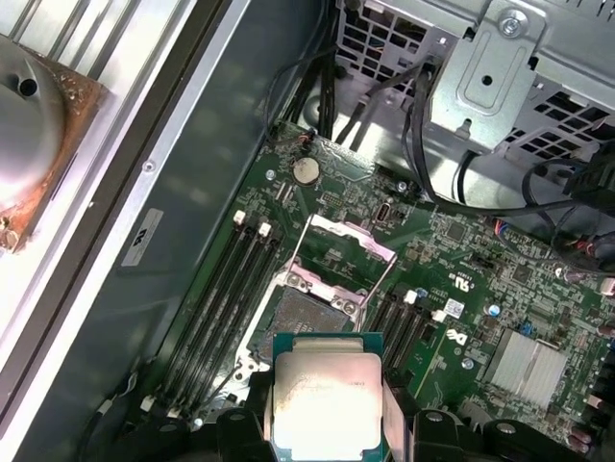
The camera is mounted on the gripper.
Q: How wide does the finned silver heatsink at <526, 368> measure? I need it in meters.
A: 0.047m
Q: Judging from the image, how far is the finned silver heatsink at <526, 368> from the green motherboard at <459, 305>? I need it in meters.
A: 0.061m
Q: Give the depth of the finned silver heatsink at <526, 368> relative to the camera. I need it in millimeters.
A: 270mm
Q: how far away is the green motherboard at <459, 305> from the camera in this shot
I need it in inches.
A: 11.2in
